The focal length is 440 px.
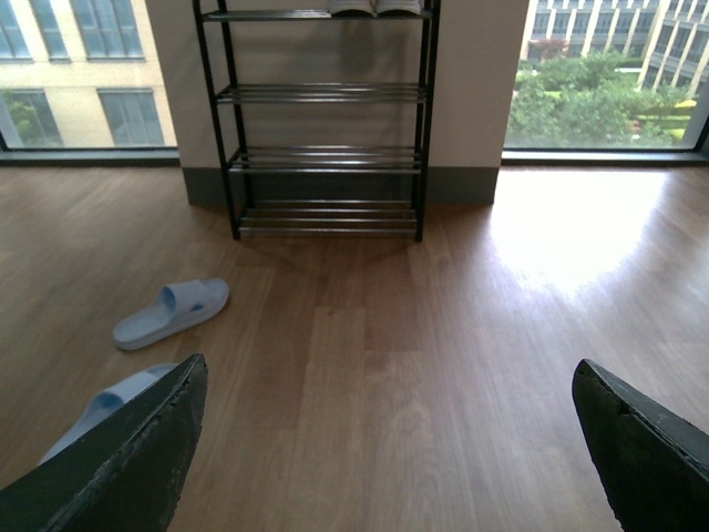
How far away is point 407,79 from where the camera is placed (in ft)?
3.665

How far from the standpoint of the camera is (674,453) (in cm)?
7.0

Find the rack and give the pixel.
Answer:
(327,161)

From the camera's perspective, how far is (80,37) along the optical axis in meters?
1.439

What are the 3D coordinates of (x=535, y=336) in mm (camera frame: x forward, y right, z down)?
(854, 351, 126)

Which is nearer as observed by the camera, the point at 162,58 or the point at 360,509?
the point at 360,509

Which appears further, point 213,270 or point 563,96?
point 563,96

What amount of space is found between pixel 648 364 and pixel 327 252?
0.732 m

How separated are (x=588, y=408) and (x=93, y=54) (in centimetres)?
181.6

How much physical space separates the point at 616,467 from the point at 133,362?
85.2 centimetres

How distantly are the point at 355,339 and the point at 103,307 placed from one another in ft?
1.772

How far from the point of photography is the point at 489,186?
1305 millimetres

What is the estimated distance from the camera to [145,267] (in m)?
1.059

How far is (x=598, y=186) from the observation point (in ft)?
4.948

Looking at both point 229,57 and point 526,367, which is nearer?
point 526,367

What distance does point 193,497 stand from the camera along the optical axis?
59.1 centimetres

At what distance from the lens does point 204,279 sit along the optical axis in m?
1.020

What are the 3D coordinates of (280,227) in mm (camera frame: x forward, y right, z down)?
(1209, -202, -119)
